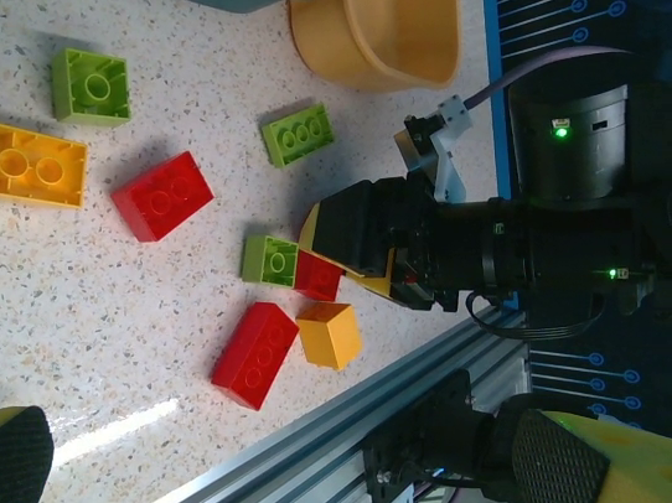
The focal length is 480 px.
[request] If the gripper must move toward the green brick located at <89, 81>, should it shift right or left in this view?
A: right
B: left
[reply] B
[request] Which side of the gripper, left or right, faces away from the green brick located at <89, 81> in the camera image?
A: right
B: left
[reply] A
